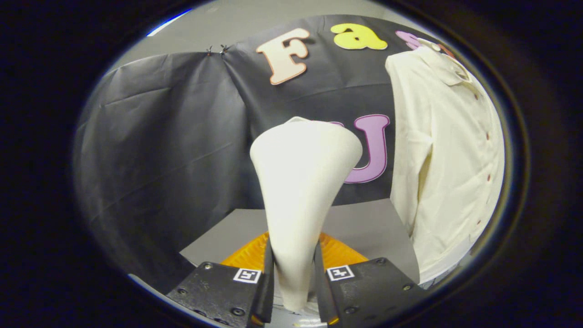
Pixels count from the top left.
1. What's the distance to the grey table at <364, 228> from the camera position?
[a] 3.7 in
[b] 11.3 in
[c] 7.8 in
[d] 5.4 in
b
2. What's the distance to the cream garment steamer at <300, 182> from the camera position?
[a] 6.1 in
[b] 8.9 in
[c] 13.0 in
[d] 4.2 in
d
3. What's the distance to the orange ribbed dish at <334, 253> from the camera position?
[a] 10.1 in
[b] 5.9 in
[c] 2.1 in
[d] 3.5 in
d
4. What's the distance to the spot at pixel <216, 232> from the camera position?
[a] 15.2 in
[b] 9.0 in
a
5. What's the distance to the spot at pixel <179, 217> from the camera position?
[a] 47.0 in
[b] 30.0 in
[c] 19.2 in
c
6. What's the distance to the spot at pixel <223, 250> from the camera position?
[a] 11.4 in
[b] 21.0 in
a
